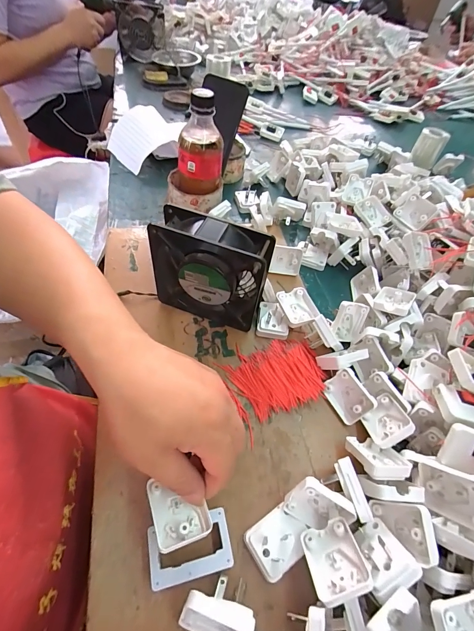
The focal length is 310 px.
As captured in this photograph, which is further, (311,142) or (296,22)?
(296,22)

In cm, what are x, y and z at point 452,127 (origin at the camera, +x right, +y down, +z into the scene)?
(58.1, -50.7, 84.4)

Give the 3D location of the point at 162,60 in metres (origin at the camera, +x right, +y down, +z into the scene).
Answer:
(-0.189, -0.645, 0.793)

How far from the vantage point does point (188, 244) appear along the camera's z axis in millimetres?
318

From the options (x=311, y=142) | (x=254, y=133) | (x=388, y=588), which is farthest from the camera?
(x=254, y=133)

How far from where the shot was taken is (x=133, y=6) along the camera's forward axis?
2.677 ft

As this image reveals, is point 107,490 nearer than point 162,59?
Yes

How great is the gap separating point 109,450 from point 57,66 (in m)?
1.128

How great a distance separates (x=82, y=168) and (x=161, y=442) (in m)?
0.599

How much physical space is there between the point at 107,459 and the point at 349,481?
0.210m

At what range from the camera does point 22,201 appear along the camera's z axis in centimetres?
28.7

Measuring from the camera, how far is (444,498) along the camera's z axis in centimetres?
25.6

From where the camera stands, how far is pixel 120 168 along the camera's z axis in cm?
54.9

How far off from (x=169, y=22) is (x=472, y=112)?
89.3cm

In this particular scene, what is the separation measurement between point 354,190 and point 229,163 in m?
0.212

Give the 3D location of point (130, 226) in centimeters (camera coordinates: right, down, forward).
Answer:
(-15.5, -13.0, 45.7)

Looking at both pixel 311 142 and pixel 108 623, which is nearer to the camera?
pixel 108 623

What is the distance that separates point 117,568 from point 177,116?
780 mm

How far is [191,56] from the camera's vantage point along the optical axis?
82.7 centimetres

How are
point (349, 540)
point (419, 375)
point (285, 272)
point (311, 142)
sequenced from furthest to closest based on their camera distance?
point (311, 142)
point (285, 272)
point (419, 375)
point (349, 540)

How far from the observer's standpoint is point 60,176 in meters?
0.621

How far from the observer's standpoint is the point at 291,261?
0.428m

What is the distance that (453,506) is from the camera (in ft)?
0.822
